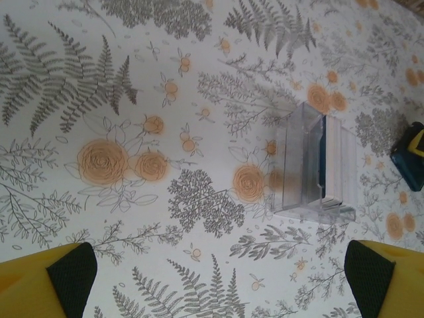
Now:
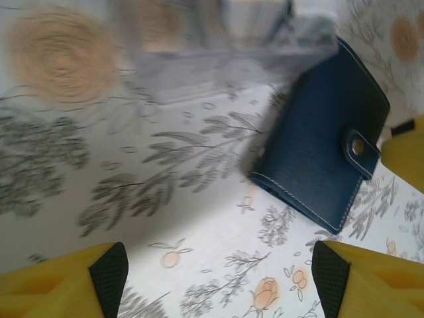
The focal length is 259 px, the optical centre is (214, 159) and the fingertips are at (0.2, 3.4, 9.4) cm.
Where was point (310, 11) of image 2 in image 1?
[347, 204]
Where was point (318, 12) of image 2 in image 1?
[350, 206]
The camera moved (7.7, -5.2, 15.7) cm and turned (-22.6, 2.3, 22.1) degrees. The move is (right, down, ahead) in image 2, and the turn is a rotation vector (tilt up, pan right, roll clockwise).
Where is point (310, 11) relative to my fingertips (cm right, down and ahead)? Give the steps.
In image 1: (347, 204)
Lens distortion: small
With the camera's turn undone = (347, 204) rotated by (22.6, -2.3, -22.1) degrees = (328, 49)
Shift in y = 49 - 11 = 38 px
Pixels from centre = 49 - 159 = -110 px
Depth = (focal length * move down - pixels from centre * move ahead) / shift = (259 * (-5.2) - (-110) * 15.7) / 38 = (-1346.8 - (-1727)) / 38 = 380.2 / 38 = 10.0 cm
Right of the camera = (x - centre x) * depth / focal length = (310 - 214) * 10.0 / 259 = 3.7 cm
Down from the camera = (y - centre y) * depth / focal length = (11 - 159) * 10.0 / 259 = -5.7 cm
From the fingertips = (right, down, depth) - fingertips = (3.7, -5.7, 10.0) - (0.2, 3.4, 9.4) = (3.5, -9.1, 0.6) cm
Is that point where the fingertips would close? no
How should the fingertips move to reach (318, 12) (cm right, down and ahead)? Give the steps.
In image 1: (350, 206)
Lens distortion: small
With the camera's turn undone = (350, 206) rotated by (22.6, -2.3, -22.1) degrees = (331, 50)
Shift in y = 50 - 12 = 38 px
Pixels from centre = 50 - 159 = -109 px
Depth = (focal length * move down - pixels from centre * move ahead) / shift = (259 * (-5.2) - (-109) * 15.7) / 38 = (-1346.8 - (-1711.3)) / 38 = 364.5 / 38 = 9.6 cm
Right of the camera ~ 4.0 cm
Down from the camera ~ -5.6 cm
From the fingertips = (right, down, depth) - fingertips = (4.0, -5.6, 9.6) - (0.2, 3.4, 9.4) = (3.8, -9.0, 0.2) cm
Is that point where the fingertips would close? no
